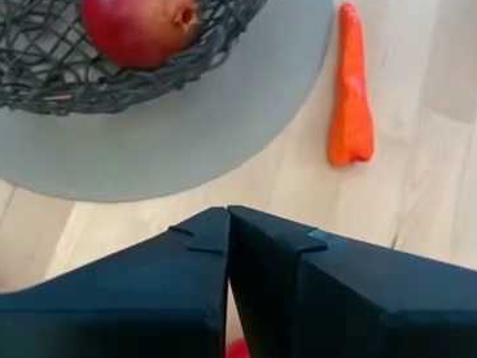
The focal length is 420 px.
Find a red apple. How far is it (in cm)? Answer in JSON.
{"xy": [141, 9], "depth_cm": 27.7}
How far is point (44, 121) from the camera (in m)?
0.34
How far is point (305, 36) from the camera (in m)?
0.36
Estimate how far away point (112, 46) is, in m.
0.29
